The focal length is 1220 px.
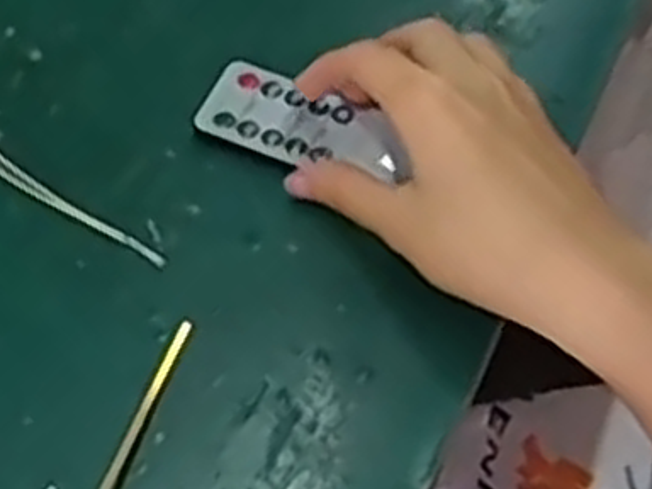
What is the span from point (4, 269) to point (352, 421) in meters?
0.14

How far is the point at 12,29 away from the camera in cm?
49.4

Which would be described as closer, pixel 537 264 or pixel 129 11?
pixel 537 264

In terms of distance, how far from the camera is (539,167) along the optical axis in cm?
39.4

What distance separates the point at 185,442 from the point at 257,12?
0.639 feet

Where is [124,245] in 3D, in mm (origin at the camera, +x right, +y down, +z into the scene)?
(-72, 0, 437)

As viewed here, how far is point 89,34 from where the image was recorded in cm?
49.8

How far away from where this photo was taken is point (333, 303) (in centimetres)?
42.7

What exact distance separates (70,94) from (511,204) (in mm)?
190

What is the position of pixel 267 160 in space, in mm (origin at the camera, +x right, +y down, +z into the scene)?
(-22, -32, 459)

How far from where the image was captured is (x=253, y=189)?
0.45 m

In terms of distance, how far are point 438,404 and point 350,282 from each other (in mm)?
53

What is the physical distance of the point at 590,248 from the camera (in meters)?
0.38

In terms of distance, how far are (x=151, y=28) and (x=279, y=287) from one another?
138 mm

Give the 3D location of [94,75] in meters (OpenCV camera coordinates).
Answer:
(-0.093, -0.068, 0.485)

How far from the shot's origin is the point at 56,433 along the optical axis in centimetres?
39.8

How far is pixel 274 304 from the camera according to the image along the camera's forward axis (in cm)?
42.7

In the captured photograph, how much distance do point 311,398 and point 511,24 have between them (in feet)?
0.65

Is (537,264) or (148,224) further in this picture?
(148,224)

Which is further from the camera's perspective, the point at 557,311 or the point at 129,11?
the point at 129,11

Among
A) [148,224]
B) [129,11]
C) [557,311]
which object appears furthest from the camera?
[129,11]

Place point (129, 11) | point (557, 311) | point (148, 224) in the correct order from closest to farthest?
point (557, 311) → point (148, 224) → point (129, 11)

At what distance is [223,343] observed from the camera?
41.9 centimetres
